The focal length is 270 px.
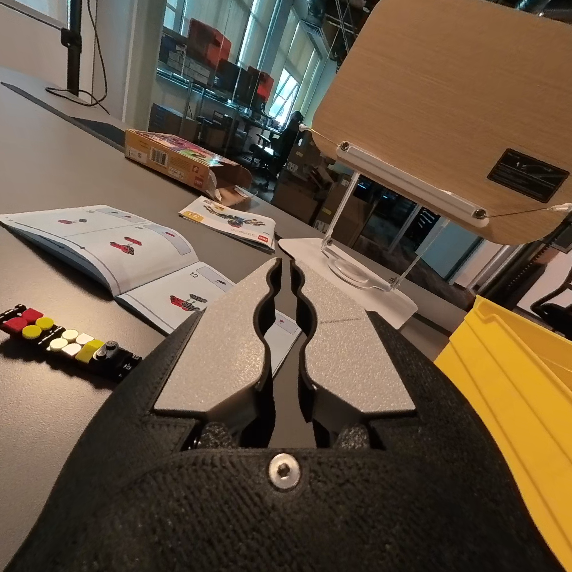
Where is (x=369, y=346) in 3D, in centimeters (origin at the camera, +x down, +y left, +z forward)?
(1.8, -2.5, 8.2)

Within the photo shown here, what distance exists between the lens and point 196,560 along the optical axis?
0.04 metres

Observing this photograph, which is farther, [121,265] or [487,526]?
[121,265]

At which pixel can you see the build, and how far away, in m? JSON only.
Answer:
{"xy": [66, 340], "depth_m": 0.157}

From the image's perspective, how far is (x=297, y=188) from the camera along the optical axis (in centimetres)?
284.4

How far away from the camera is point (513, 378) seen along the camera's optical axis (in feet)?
0.63

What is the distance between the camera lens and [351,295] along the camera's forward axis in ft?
1.25

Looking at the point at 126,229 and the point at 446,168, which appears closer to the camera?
the point at 126,229

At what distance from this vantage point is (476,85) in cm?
32.9

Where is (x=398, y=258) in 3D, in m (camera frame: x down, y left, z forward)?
(-0.409, -1.625, 3.891)

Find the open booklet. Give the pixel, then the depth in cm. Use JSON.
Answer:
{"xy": [105, 241], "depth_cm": 22.7}

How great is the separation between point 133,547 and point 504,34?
0.52 meters

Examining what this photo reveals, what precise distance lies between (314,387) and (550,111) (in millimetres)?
441

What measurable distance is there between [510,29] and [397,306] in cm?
36.3

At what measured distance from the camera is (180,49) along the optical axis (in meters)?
3.04

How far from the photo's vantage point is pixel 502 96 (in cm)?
32.1

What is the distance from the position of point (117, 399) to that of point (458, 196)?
1.320ft

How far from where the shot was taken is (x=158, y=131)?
3423mm
